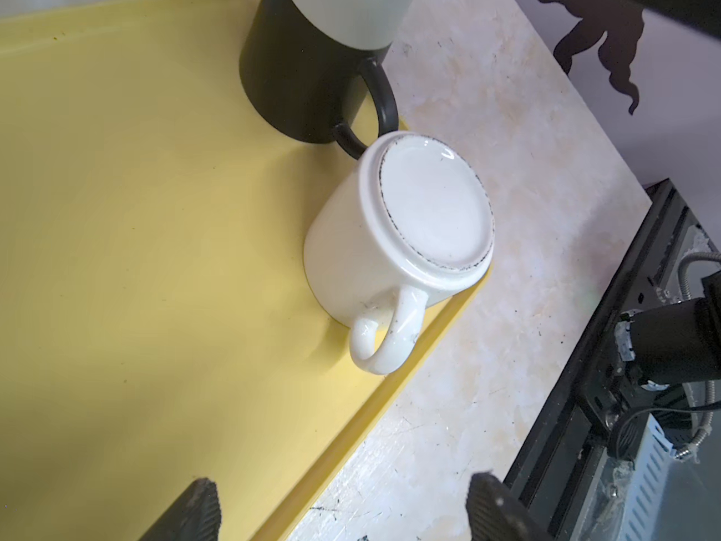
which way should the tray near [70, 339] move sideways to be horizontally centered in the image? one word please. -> Right.
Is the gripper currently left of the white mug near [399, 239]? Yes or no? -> Yes.
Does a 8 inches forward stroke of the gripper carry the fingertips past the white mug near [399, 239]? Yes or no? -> Yes.
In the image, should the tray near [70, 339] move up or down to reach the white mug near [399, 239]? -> Up.
